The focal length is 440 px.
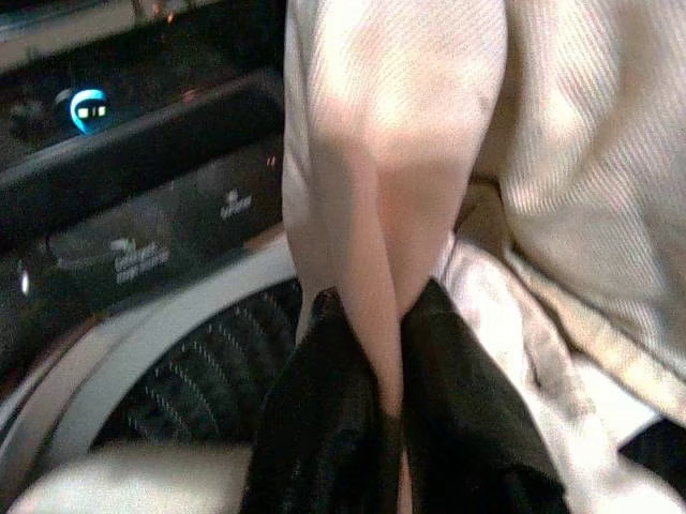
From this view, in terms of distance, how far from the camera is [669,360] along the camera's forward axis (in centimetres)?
12.1

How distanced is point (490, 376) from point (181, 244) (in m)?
0.328

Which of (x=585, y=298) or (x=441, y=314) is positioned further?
(x=585, y=298)

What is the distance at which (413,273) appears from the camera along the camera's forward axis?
0.240 ft

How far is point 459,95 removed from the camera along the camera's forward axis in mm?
74

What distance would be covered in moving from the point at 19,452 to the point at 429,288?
355mm

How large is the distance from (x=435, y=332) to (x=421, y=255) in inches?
0.53

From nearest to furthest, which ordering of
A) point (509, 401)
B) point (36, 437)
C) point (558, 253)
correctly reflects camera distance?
point (509, 401) → point (558, 253) → point (36, 437)

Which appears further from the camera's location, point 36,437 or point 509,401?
point 36,437

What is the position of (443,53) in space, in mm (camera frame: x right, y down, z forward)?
(16, -34, 73)

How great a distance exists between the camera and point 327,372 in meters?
0.062

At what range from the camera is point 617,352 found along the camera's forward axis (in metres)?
0.126

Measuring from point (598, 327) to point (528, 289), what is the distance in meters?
0.022

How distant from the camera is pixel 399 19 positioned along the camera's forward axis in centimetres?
7.2

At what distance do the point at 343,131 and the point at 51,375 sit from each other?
346 millimetres

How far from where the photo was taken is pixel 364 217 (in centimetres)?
6.8

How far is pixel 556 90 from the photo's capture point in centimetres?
8.0

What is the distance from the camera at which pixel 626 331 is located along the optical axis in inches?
4.88

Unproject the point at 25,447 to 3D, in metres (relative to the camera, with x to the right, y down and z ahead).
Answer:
(-0.225, 0.133, 0.303)

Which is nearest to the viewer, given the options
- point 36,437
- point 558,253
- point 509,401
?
point 509,401

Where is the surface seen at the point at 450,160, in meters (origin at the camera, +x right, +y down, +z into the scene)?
(0.018, -0.017, 0.076)

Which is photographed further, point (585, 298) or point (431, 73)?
point (585, 298)

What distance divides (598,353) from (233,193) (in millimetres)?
294
